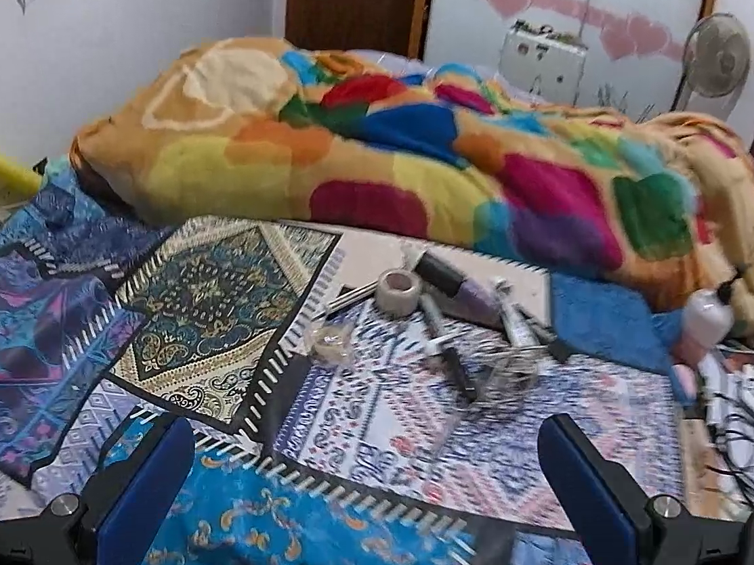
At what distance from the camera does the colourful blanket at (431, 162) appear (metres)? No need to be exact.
0.50 m

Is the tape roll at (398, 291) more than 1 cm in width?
yes

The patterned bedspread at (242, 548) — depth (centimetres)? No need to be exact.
21 cm

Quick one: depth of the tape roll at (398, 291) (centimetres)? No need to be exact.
34 cm

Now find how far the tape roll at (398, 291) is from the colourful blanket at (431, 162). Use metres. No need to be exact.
0.24 m

